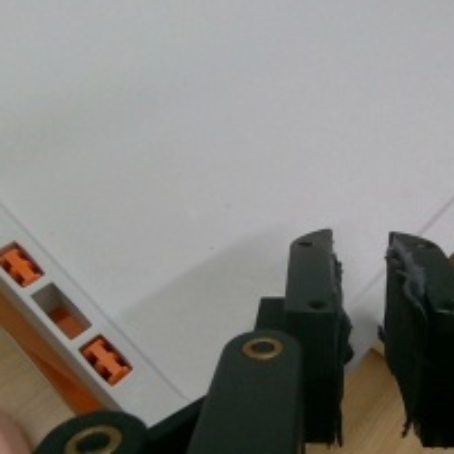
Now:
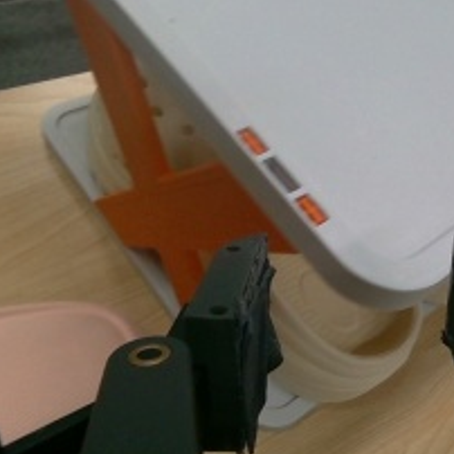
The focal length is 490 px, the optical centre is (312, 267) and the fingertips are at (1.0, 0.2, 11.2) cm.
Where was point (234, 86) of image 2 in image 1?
[2, 178]
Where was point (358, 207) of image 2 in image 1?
[188, 330]
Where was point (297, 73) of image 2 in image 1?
[100, 141]
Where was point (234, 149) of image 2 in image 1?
out of view
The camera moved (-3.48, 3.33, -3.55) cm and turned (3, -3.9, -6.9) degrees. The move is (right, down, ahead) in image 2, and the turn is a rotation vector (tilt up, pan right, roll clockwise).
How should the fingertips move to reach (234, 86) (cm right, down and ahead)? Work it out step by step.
Match in image 1: (2, 178)
Lens distortion: small
Without the rotation = (2, 178) rotated by (-3, 3.9, 6.9) degrees = (60, 174)
Shift in x = 60 − 234 = -174 px
Pixels from centre = 60 − 312 = -252 px
Depth = (focal length × move right − pixels from centre × move ahead) ÷ shift = (490 × (-3.48) − (-252) × (-3.55)) ÷ (-174) = (-1705.2 − 894.6) ÷ (-174) = -2599.8 ÷ (-174) = 14.9 cm
Right of the camera = (x − centre x) × depth ÷ focal length = (234 − 312) × 14.9 ÷ 490 = -2.4 cm
Down from the camera = (y − centre y) × depth ÷ focal length = (86 − 267) × 14.9 ÷ 490 = -5.5 cm
From the fingertips = (right, down, depth) − fingertips = (-2.4, -5.5, 14.9) − (1.0, 0.2, 11.2) = (-3.4, -5.7, 3.7) cm
Is that point where the fingertips would close? no
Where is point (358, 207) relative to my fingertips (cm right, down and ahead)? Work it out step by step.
Match in image 1: (188, 330)
Lens distortion: small
Without the rotation = (188, 330) rotated by (-3, 3.9, 6.9) degrees = (214, 342)
Shift in x = 214 − 358 = -144 px
Pixels from centre = 214 − 312 = -98 px
Depth = (focal length × move right − pixels from centre × move ahead) ÷ shift = (490 × (-3.48) − (-98) × (-3.55)) ÷ (-144) = (-1705.2 − 347.9) ÷ (-144) = -2053.1 ÷ (-144) = 14.3 cm
Right of the camera = (x − centre x) × depth ÷ focal length = (358 − 312) × 14.3 ÷ 490 = 1.3 cm
Down from the camera = (y − centre y) × depth ÷ focal length = (207 − 267) × 14.3 ÷ 490 = -1.8 cm
From the fingertips = (right, down, depth) − fingertips = (1.3, -1.8, 14.3) − (1.0, 0.2, 11.2) = (0.3, -2.0, 3.1) cm
Is that point where the fingertips would close? no
